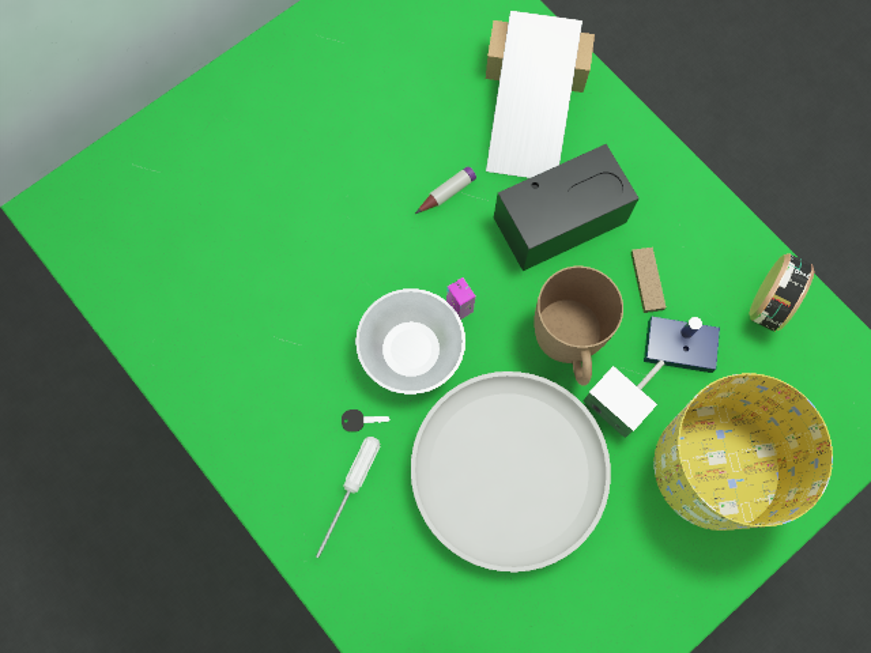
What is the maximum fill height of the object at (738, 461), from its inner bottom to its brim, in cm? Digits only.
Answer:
12.8
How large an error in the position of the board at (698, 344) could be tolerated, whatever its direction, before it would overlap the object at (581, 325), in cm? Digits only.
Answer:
5.0
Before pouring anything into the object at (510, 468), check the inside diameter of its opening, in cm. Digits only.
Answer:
20.6
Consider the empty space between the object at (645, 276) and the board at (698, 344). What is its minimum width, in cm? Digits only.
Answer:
0.9
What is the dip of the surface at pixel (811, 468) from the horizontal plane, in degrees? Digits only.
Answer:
87
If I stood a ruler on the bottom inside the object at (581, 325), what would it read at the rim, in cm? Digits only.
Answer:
9.1
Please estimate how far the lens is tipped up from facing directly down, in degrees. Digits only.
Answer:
17
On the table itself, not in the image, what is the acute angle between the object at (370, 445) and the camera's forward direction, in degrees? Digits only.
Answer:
23
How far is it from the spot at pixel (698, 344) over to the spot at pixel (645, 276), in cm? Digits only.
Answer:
10.0
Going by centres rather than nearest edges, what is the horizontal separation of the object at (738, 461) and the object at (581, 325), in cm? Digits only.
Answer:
22.3
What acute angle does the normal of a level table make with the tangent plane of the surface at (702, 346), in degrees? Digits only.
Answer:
90
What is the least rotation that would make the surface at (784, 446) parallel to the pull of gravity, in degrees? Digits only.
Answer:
3
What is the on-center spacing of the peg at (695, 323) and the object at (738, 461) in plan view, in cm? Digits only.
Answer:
15.3
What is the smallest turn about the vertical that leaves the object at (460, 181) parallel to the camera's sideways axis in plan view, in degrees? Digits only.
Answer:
38
